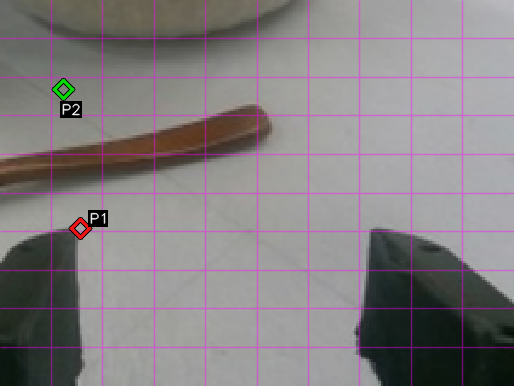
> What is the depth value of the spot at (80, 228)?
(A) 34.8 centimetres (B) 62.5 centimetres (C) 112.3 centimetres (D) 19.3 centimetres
(D)
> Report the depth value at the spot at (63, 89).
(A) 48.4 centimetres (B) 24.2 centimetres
(B)
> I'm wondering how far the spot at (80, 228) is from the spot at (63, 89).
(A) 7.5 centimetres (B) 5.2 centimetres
(A)
